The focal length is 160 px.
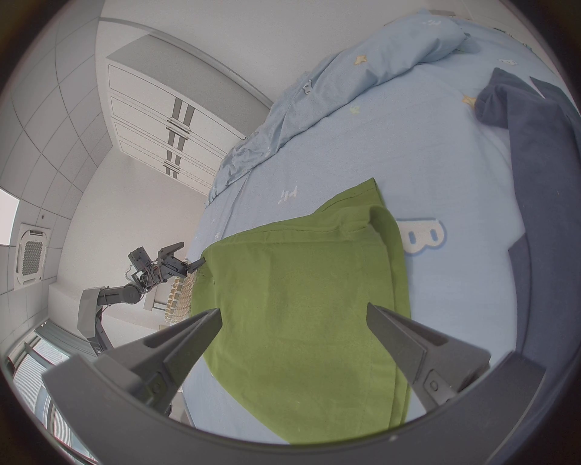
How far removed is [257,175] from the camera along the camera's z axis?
504 millimetres

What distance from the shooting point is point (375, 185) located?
0.156m

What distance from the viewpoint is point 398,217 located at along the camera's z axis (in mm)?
135

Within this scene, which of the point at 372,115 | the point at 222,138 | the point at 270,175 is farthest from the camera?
the point at 222,138

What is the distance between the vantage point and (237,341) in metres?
0.190

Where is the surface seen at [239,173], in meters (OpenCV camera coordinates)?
(-0.231, -0.275, 0.674)

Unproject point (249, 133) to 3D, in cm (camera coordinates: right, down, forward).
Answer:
(-32.3, -79.7, 111.6)

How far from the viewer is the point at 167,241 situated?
2.479m

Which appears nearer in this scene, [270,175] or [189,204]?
[270,175]

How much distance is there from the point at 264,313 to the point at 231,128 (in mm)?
1318

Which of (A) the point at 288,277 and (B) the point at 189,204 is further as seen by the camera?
(B) the point at 189,204

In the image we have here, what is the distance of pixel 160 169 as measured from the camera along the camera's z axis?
5.864 feet

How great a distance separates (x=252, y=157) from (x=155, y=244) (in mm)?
3043

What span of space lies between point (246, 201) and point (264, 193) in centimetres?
10.1

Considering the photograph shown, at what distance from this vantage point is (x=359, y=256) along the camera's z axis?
0.461ft

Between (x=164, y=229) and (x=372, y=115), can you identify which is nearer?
(x=372, y=115)

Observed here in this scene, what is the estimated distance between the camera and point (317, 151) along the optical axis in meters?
0.288

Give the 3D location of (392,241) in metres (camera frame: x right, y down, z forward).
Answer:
(0.090, 0.007, 0.123)

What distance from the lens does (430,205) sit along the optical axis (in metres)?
0.113

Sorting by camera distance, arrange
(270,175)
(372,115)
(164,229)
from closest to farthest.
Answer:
1. (372,115)
2. (270,175)
3. (164,229)

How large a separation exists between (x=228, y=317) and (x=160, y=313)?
3.772 m

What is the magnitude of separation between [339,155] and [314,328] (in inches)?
9.72

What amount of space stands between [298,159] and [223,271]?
277mm
